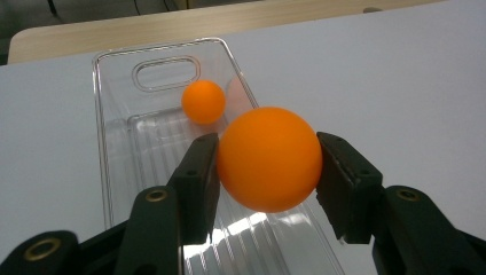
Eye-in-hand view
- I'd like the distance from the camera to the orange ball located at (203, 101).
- 21.6 centimeters.
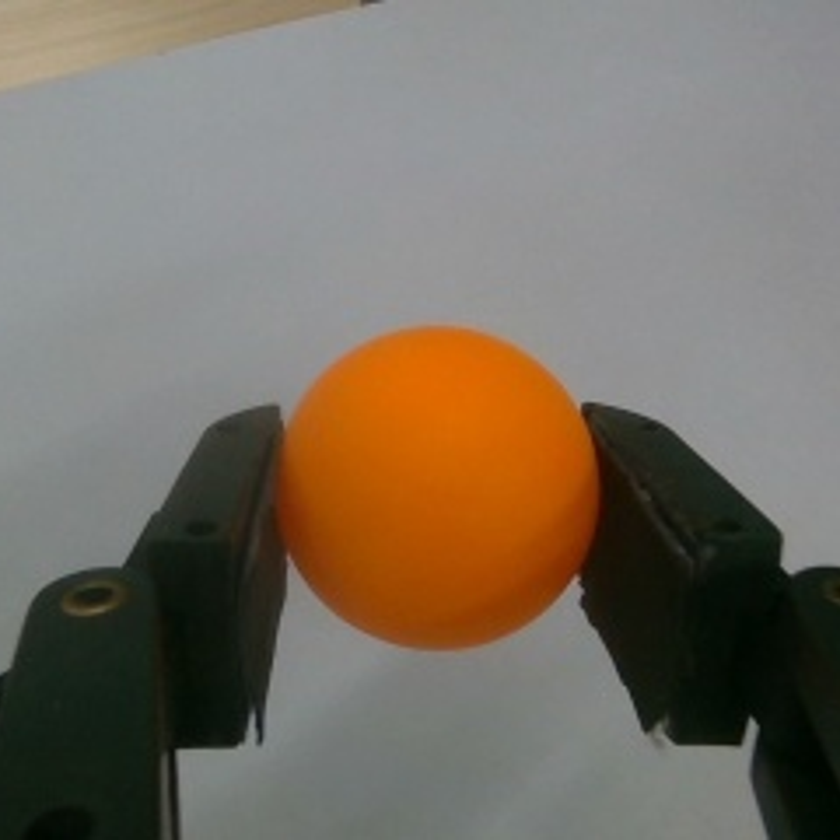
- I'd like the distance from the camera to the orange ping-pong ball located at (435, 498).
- 7.0 centimeters.
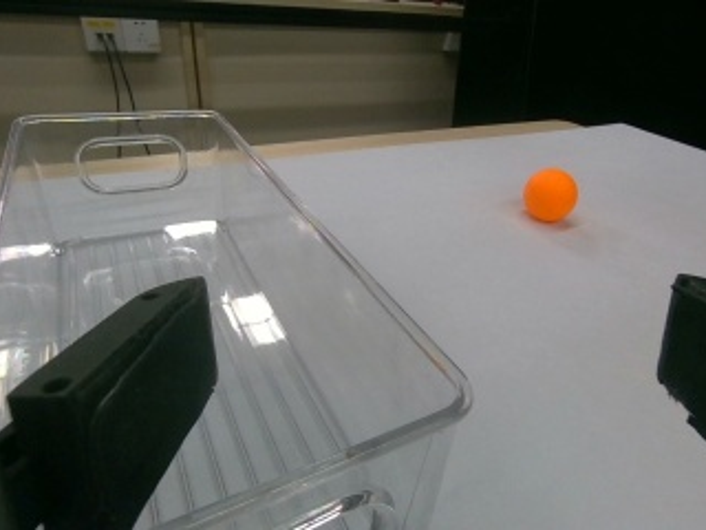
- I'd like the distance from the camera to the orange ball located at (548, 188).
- 35.2 centimeters.
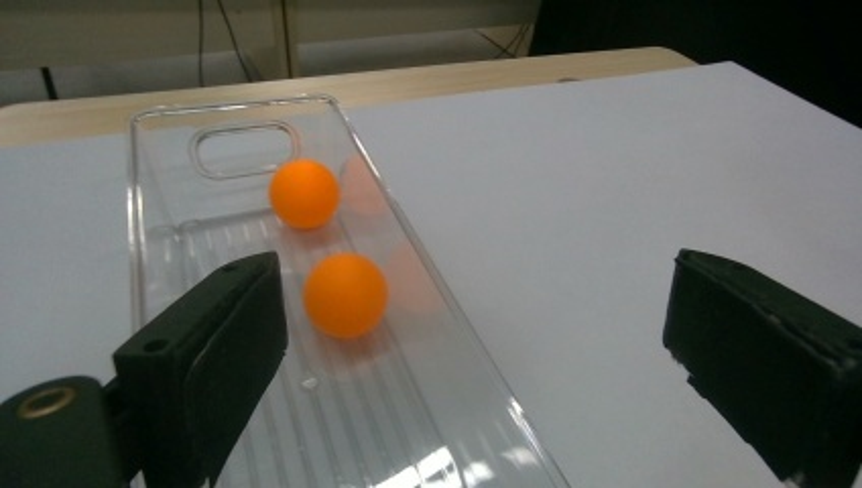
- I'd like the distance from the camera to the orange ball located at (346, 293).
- 19.4 centimeters.
